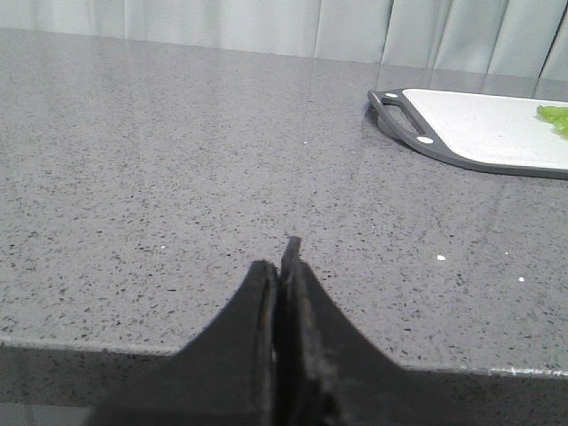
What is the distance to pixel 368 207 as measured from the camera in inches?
11.86

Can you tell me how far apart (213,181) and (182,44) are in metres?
0.50

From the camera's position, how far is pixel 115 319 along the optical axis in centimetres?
19.2

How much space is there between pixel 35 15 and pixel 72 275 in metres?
0.67

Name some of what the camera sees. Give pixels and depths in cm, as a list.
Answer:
- board (479,134): 44.1 cm

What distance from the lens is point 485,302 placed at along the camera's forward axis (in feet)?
0.73

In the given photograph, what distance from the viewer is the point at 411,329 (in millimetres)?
202

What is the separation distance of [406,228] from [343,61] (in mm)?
519

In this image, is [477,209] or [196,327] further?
[477,209]

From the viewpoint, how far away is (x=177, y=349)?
0.18 m

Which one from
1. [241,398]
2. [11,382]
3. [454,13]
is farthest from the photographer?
[454,13]

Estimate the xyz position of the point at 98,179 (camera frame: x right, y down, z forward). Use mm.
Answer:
(-128, -9, 300)

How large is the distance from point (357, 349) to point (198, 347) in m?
0.03

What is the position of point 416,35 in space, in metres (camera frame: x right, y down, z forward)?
(0.218, -0.262, 0.726)

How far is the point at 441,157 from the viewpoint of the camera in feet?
1.26

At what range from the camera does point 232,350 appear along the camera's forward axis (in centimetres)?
7.3

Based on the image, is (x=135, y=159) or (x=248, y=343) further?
(x=135, y=159)

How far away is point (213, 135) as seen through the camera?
391mm
